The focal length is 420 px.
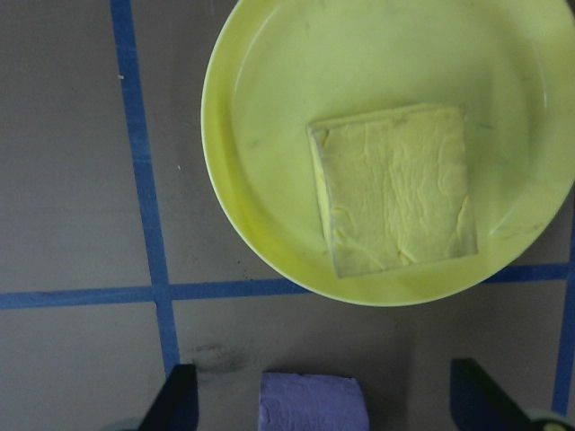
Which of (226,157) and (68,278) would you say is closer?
(226,157)

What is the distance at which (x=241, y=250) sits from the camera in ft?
0.764

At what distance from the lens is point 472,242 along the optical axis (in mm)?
166

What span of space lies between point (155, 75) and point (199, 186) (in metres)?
0.060

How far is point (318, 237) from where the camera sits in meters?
0.228

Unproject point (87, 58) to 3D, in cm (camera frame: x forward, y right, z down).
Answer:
(20.8, -10.2, -7.8)

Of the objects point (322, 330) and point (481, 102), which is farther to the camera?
point (322, 330)

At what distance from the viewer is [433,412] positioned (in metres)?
0.260

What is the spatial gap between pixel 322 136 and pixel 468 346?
169 millimetres

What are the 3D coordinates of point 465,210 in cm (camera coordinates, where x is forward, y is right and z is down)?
(16.3, 6.9, -0.2)

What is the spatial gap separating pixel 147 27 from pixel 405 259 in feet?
0.541

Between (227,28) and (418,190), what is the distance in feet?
0.362

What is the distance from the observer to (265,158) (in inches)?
8.56

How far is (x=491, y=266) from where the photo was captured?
215 millimetres

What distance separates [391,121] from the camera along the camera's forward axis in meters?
0.157

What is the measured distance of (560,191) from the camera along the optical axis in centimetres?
20.8

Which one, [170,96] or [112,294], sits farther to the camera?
[112,294]

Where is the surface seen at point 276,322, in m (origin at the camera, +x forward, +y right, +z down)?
(0.244, -0.009, 0.063)

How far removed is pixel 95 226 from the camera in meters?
0.229

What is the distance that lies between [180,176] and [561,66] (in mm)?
198

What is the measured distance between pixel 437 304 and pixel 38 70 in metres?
0.249
